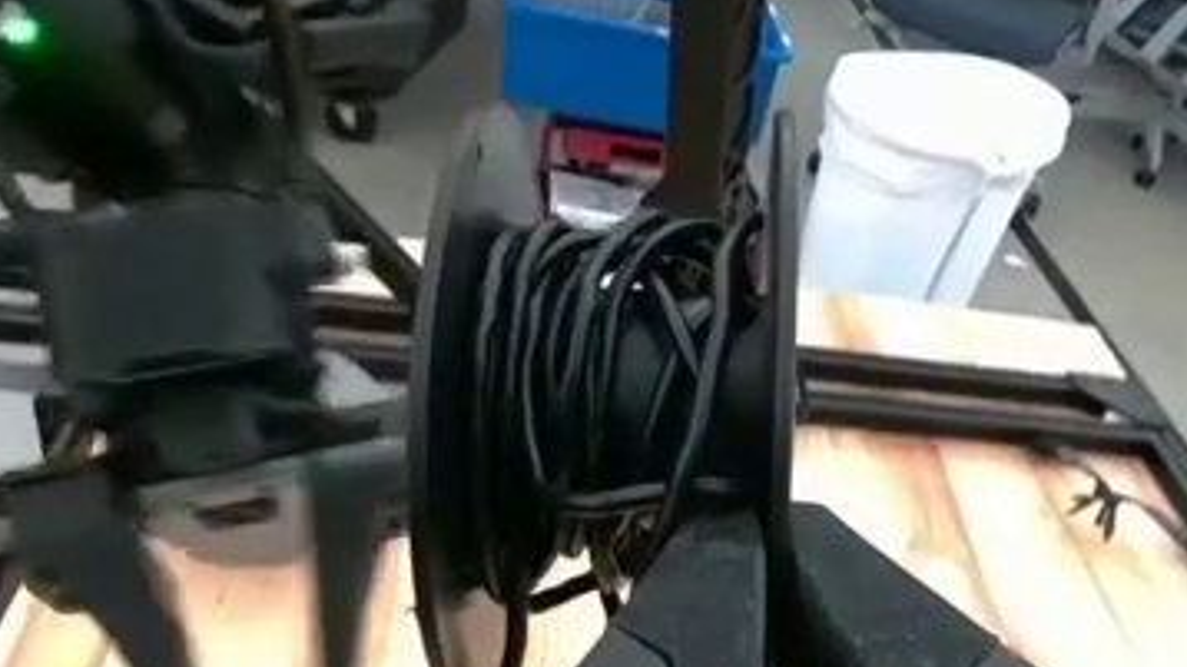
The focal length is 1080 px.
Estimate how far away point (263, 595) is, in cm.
55.5
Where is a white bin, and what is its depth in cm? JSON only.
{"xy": [946, 124], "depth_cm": 179.9}
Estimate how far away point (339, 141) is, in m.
2.563
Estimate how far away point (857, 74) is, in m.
1.891
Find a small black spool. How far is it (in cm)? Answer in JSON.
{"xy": [489, 204], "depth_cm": 13.3}
